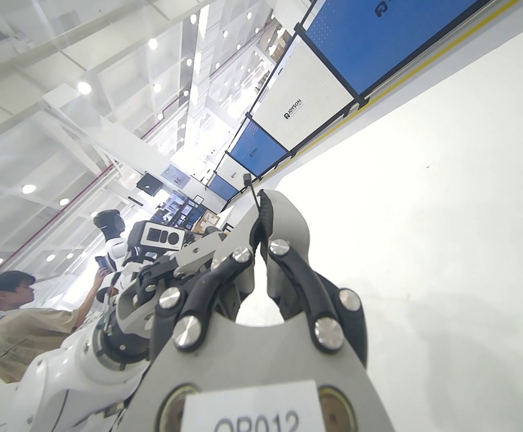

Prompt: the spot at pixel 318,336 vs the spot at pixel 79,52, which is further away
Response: The spot at pixel 79,52

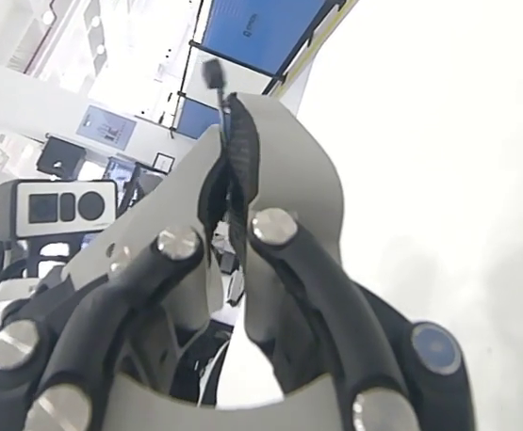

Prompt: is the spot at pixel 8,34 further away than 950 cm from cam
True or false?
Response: False

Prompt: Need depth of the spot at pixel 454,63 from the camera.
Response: Approx. 31 cm

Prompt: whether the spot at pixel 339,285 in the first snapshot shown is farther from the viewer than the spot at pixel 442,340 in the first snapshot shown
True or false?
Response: True

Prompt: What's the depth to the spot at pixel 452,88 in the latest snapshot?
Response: Approx. 30 cm

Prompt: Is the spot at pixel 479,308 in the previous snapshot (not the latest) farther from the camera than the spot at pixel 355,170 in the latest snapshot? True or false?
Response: False

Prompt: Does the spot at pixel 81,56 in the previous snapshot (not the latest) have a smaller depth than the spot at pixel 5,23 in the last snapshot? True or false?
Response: True

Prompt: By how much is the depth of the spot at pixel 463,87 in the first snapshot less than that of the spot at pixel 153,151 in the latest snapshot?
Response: 540 cm

